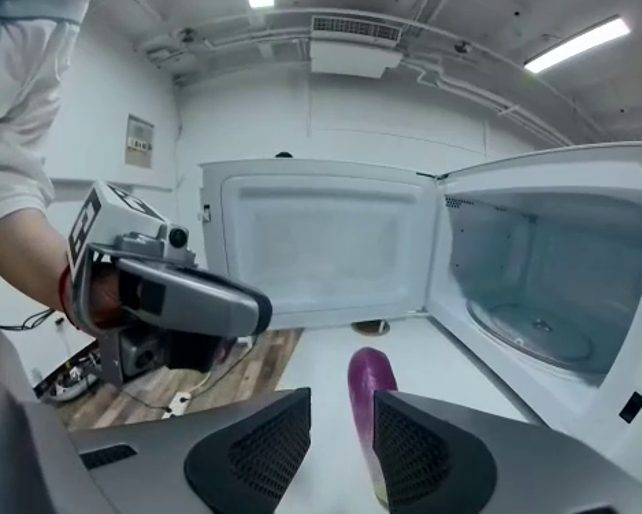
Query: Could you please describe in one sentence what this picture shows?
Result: A gripper's two dark-padded fingers reach toward a purple and pale, elongated vegetable on a white surface, in front of an open white microwave, while a person at the left holds another gripper device.
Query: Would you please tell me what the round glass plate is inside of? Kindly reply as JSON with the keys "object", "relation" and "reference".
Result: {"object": "round glass plate", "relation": "in", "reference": "microwave"}
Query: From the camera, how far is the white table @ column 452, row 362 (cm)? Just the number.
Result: 22.4
